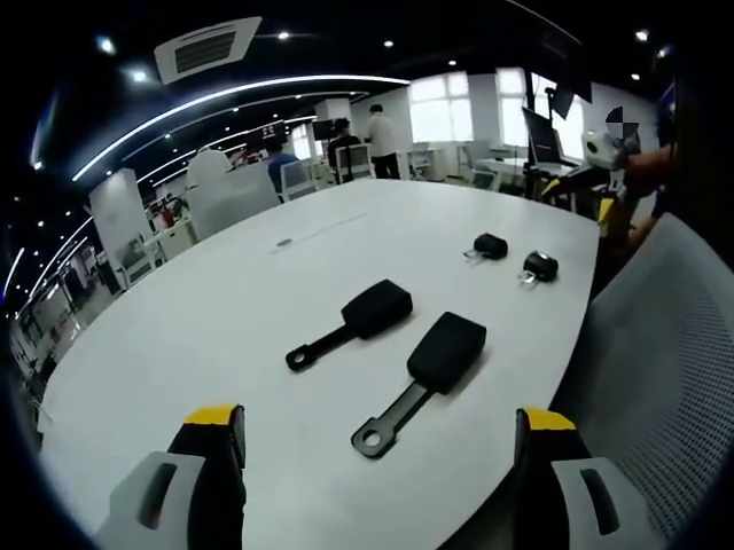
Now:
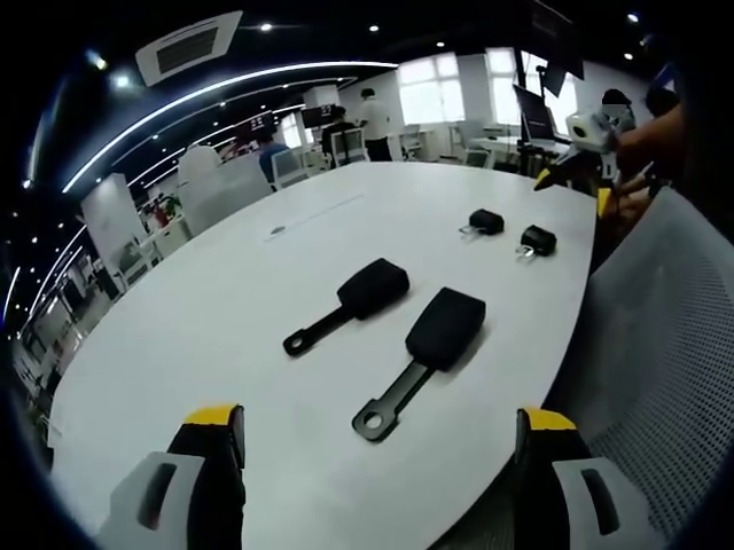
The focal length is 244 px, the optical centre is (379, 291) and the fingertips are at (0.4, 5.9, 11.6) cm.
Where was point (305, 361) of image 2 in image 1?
[307, 376]
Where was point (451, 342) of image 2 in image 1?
[451, 366]
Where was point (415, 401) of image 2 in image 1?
[414, 421]
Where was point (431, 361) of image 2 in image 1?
[431, 383]
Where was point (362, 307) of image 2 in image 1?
[366, 327]
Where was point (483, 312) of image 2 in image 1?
[483, 337]
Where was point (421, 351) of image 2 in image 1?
[422, 373]
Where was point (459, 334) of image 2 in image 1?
[459, 357]
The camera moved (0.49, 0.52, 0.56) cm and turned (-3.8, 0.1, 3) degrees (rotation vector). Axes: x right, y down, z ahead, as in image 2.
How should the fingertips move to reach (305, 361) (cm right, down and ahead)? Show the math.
Same point in image 1: (307, 376)
Lens distortion: small
Without the rotation = (307, 376) rotated by (3.8, -0.1, -3) degrees = (312, 362)
Shift in x = 312 - 305 = 7 px, too small to triangulate
Depth ≈ 23.5 cm
Right of the camera ≈ -7.5 cm
Down from the camera ≈ 7.2 cm
From the fingertips = (right, down, depth) - fingertips = (-7.5, 7.2, 23.5) - (0.4, 5.9, 11.6) = (-7.9, 1.3, 11.9) cm
Would the fingertips close on that exact spot? no
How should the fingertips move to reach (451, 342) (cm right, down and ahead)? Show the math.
Same point in image 1: (451, 366)
Lens distortion: small
Without the rotation = (451, 366) rotated by (3.8, -0.1, -3) degrees = (453, 345)
Shift in y = 345 - 342 = 3 px, too small to triangulate
Depth ≈ 19.5 cm
Right of the camera ≈ 6.0 cm
Down from the camera ≈ 4.3 cm
From the fingertips = (right, down, depth) - fingertips = (6.0, 4.3, 19.5) - (0.4, 5.9, 11.6) = (5.6, -1.6, 7.9) cm
Would the fingertips close on that exact spot? no
